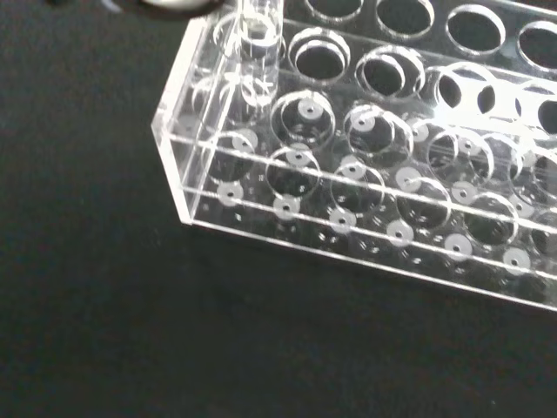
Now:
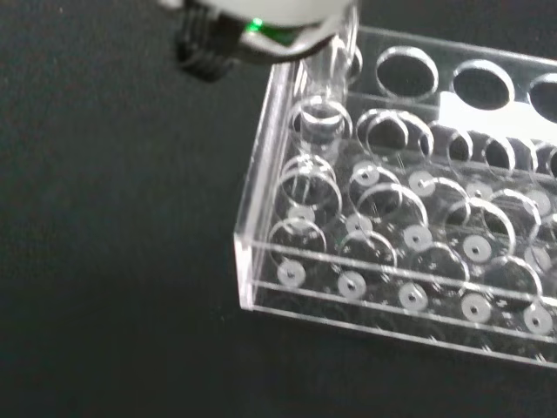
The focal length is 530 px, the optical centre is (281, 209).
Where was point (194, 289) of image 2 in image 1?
[137, 208]
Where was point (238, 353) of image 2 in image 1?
[175, 267]
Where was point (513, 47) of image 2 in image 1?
out of view
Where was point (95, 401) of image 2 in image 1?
[37, 304]
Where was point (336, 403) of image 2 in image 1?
[264, 314]
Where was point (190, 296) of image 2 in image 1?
[133, 214]
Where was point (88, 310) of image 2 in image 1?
[34, 222]
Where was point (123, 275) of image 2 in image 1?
[69, 192]
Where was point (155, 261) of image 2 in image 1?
[101, 181]
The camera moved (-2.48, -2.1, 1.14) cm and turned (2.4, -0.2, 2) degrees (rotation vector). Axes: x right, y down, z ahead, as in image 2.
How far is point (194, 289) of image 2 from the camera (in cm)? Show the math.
Same point in image 1: (137, 208)
Lens distortion: small
With the camera's turn undone = (137, 208) rotated by (-2.4, 0.2, -2) degrees = (139, 235)
Disparity in x = 139 - 194 = -55 px
Pixels from centre = 139 - 281 = -142 px
Depth = (focal length · move right - pixels from centre · move ahead) / disparity = (530 · (-2.48) - (-142) · 1.14) / (-55) = (-1314.4 - (-161.88)) / (-55) = -1152.52 / (-55) = 21.0 cm
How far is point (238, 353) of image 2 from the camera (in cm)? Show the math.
Same point in image 1: (175, 267)
Lens distortion: small
With the camera's turn undone = (175, 267) rotated by (-2.4, 0.2, -2) degrees = (179, 293)
Disparity in y = 293 - 353 = -60 px
Pixels from centre = 293 - 209 = 84 px
Depth = (focal length · move down - pixels from centre · move ahead) / disparity = (530 · (-2.1) - 84 · 1.14) / (-60) = (-1113 - 95.76) / (-60) = -1208.76 / (-60) = 20.1 cm
